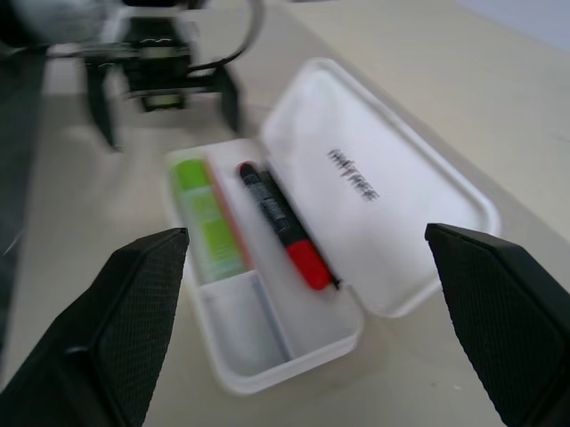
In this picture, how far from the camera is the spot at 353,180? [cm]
The spot at 353,180 sits about 24.0 cm away.
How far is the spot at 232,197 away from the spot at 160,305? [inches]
That's roughly 8.3 in.
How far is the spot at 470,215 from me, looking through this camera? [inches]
Roughly 7.0 in from the viewpoint.
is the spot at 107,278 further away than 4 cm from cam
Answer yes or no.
Yes
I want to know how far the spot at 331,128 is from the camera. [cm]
Somewhere near 26.0 cm.
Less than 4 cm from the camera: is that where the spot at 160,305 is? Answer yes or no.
No
